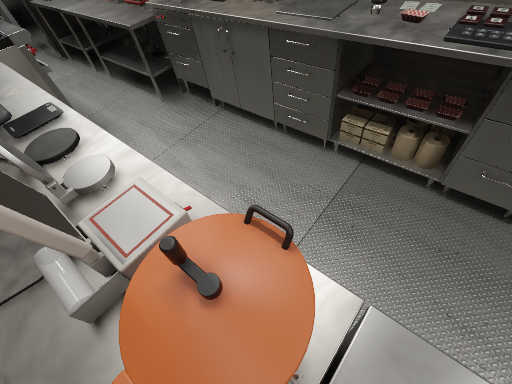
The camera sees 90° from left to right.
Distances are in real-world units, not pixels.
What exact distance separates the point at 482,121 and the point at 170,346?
1644 millimetres

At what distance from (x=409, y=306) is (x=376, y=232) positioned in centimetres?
43.9

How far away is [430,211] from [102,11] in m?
3.56

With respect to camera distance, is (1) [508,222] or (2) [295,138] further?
(2) [295,138]

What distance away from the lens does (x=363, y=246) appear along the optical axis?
5.085 ft

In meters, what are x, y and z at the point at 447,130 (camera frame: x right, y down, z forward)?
(1.207, -0.388, 1.613)

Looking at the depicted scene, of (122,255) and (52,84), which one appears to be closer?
(122,255)

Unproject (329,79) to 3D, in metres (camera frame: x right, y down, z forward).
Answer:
(0.468, -0.716, 1.628)

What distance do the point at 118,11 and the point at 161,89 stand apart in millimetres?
816

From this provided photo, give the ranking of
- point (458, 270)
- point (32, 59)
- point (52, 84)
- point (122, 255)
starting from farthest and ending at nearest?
point (52, 84), point (32, 59), point (458, 270), point (122, 255)

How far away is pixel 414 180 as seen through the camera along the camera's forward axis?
181.2 cm

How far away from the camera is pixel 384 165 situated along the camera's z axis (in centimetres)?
193.1

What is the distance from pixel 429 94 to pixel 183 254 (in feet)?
5.93

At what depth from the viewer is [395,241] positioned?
5.071 feet

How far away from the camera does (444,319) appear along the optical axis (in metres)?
1.26

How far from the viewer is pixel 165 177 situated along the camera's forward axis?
2.733 feet

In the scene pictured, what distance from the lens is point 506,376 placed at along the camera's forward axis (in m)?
1.11

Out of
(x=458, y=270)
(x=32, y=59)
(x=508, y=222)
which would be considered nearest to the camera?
(x=458, y=270)

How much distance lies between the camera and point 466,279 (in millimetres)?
1367

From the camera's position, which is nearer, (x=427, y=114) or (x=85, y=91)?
(x=427, y=114)

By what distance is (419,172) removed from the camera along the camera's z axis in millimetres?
1682

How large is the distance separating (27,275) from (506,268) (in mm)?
2078

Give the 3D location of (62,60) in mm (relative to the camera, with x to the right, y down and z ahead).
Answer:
(-3095, -2103, 4092)
